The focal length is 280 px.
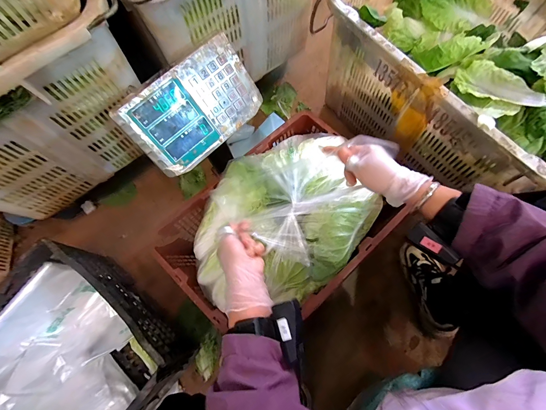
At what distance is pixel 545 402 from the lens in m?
0.210

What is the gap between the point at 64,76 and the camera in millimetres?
464

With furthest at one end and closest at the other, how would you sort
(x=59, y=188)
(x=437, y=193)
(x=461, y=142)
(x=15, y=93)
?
(x=59, y=188) → (x=461, y=142) → (x=15, y=93) → (x=437, y=193)

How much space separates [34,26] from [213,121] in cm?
27.5

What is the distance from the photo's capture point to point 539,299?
11.22 inches

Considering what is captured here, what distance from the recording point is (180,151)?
51.8 centimetres

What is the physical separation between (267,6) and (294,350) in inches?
26.65

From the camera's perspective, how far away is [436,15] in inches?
29.99

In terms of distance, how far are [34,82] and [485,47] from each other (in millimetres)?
925

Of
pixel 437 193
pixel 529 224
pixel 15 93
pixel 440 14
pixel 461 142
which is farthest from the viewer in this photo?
pixel 440 14

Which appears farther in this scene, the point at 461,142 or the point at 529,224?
the point at 461,142

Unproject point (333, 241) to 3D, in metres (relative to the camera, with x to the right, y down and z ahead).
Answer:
(0.104, 0.064, 0.482)

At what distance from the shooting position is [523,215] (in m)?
0.314

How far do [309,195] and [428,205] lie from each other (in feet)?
0.611

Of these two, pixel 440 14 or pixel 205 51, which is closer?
pixel 205 51

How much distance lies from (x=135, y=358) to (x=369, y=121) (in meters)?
0.887

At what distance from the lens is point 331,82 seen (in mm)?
823

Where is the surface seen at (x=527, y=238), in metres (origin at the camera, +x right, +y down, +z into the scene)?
(0.279, 0.036, 0.305)

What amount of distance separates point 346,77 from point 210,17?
376 millimetres

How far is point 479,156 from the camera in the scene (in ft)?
1.795

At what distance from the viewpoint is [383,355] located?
69.5 centimetres

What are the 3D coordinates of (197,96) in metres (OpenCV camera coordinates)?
(-0.138, -0.197, 0.506)

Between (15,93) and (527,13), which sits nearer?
(15,93)
